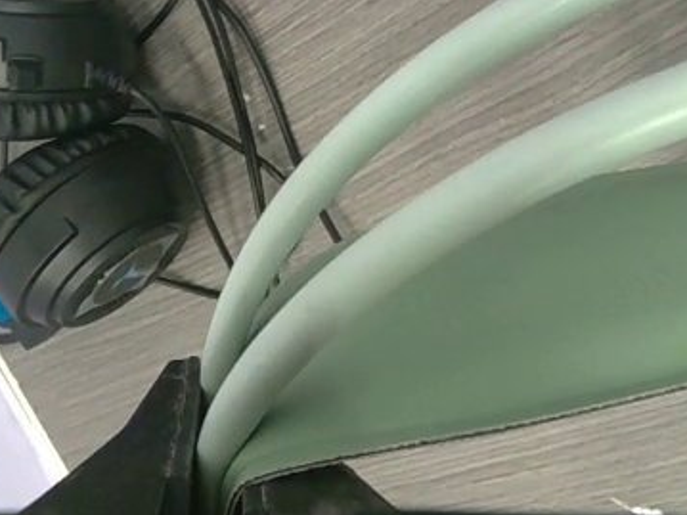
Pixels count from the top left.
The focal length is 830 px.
Looking at this photo, what's the depth of the point at (456, 280), in cm? The distance between the lens and the point at (456, 280) is 10 cm.
Looking at this photo, what's the depth of the point at (121, 500), in cm? The distance between the lens and the point at (121, 500) is 8 cm.
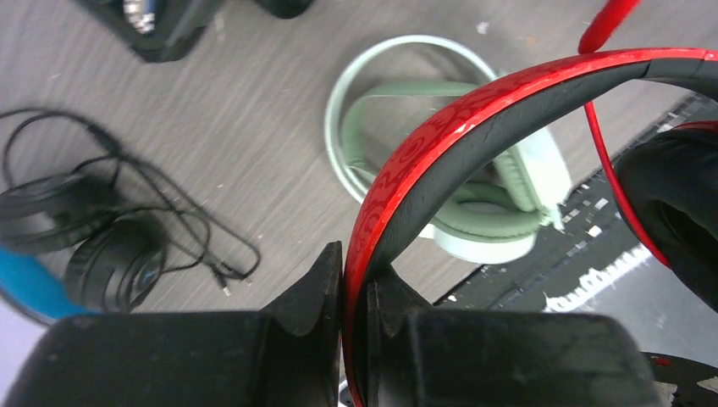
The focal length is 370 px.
Looking at this photo, what's the depth of the point at (268, 132), in cm? The distance between the lens and the point at (268, 132) is 38 cm.
Looking at this photo, what's the depth of the point at (135, 292), in cm? The distance between the lens and the point at (135, 292) is 38 cm.
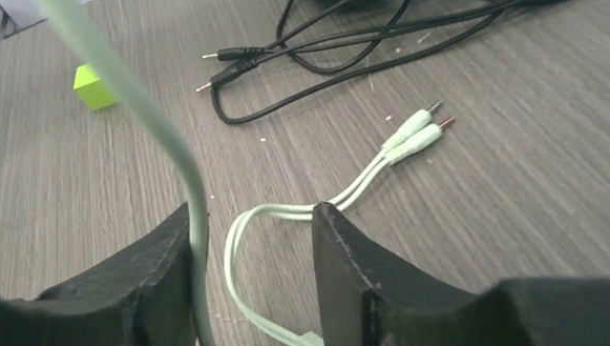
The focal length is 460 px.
Looking at this photo, what's the depth of the point at (530, 16), in cm? The distance between the lens and the point at (530, 16) is 28 cm.
Looking at this photo, what's the depth of the point at (345, 27), in cm? The distance between the lens and the point at (345, 27) is 31 cm.
